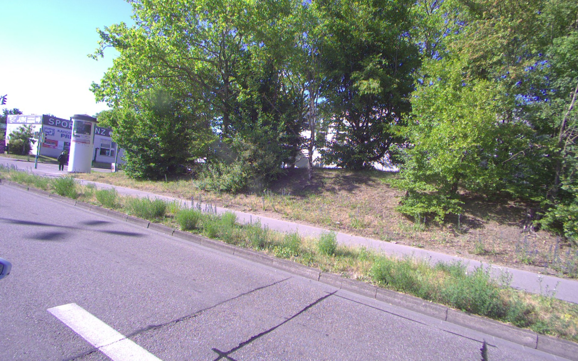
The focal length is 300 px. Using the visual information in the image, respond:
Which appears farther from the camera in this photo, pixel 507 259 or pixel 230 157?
pixel 230 157

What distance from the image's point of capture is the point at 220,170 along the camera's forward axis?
14.7 m

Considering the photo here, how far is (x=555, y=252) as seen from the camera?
6883 mm

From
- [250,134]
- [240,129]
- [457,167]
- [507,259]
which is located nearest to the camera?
[507,259]

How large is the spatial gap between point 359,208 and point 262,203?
13.0 ft

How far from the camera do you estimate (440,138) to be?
29.7ft

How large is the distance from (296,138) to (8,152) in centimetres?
4826

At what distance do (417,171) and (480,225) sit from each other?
247cm

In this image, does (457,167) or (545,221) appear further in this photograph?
(457,167)

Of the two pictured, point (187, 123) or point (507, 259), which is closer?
point (507, 259)

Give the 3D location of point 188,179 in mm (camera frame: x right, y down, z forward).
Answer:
(-5689, -475, 16680)

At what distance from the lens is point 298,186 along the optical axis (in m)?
13.9

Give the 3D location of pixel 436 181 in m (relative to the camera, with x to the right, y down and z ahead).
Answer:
(6.28, -0.28, 12.77)

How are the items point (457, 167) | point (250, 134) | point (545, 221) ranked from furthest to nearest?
point (250, 134), point (457, 167), point (545, 221)

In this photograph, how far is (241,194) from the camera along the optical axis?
45.4ft

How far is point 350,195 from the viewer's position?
12.5 metres

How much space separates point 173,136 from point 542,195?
15.6 m

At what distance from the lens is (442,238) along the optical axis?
888cm

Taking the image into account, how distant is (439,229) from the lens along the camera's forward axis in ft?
30.9

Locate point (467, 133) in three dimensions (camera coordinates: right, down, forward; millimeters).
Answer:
(4934, -1486, 8294)

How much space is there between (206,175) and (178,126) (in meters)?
3.19

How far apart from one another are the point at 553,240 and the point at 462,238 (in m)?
2.31

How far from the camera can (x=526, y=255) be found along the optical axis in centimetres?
740
